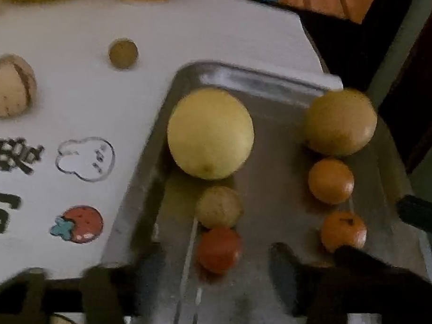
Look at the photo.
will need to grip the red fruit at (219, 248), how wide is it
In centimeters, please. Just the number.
2.2
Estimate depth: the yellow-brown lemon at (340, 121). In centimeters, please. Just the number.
25.1
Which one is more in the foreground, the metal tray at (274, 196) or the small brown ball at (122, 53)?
metal tray
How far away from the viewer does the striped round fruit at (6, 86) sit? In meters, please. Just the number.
0.209
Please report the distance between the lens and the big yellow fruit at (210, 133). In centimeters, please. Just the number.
21.0
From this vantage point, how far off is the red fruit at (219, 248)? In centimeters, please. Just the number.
18.3
